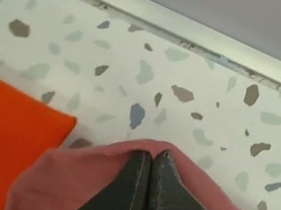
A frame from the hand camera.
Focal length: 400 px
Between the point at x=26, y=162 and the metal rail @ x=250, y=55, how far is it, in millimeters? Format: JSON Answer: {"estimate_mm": 211}
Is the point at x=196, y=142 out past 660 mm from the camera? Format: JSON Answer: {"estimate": false}
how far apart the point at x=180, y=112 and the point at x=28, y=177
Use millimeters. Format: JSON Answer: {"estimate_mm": 135}
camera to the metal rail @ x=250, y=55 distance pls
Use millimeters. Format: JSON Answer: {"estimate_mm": 353}
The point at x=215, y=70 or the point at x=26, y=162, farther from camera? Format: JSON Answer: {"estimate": "point at x=215, y=70"}
